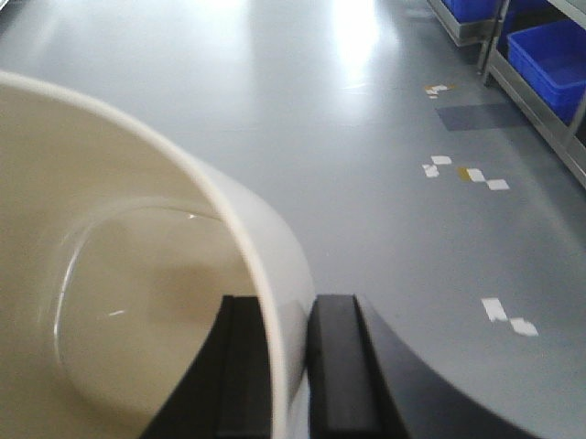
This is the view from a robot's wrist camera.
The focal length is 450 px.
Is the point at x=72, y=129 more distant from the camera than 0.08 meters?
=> Yep.
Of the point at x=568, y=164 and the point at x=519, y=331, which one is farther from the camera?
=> The point at x=568, y=164 is further.
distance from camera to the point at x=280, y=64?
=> The point at x=280, y=64 sits about 2.22 meters away.
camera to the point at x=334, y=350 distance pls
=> About 0.10 meters from the camera.
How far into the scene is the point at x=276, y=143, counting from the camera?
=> It's 1.77 meters away.
